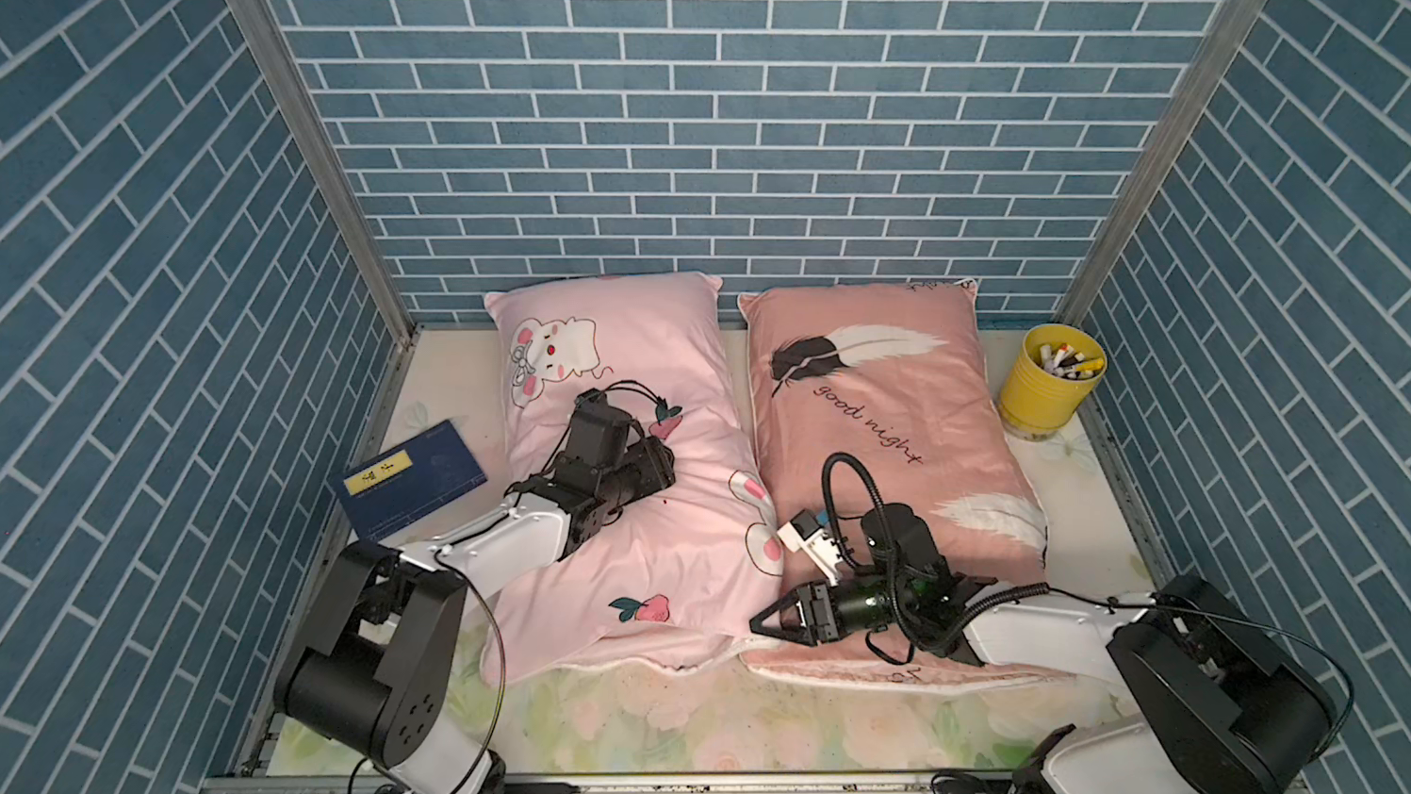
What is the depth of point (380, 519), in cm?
98.1
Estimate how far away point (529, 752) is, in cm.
80.0
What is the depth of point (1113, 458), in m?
1.13
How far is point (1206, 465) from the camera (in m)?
0.92
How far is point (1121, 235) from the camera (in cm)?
109.4
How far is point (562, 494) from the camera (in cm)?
68.4
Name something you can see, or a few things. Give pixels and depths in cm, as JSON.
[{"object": "yellow pen holder cup", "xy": [1052, 372], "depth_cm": 99.4}]
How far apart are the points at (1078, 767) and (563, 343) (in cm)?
79.2
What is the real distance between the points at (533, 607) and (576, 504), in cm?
22.1
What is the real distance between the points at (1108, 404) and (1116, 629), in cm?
76.7
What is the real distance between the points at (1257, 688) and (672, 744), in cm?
57.4
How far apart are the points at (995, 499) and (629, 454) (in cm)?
48.5
